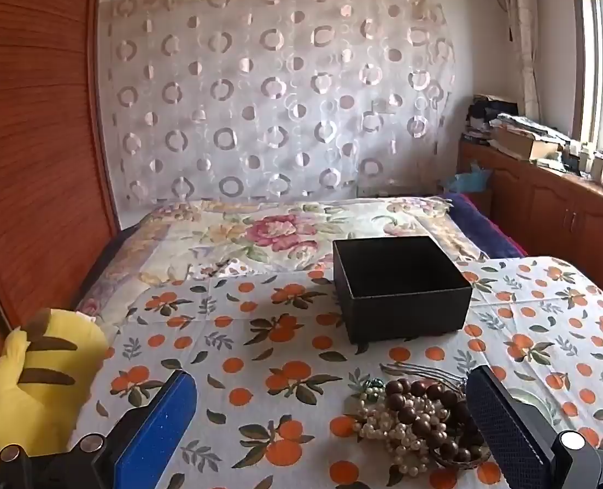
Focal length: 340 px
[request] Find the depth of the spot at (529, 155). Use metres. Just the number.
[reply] 1.481
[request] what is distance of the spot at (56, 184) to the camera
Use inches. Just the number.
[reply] 33.0
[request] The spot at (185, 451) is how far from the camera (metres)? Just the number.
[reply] 0.219
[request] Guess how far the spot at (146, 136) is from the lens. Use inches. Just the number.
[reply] 77.8
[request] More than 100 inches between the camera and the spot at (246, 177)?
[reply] no
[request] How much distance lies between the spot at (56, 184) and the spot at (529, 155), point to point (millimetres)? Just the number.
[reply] 2111
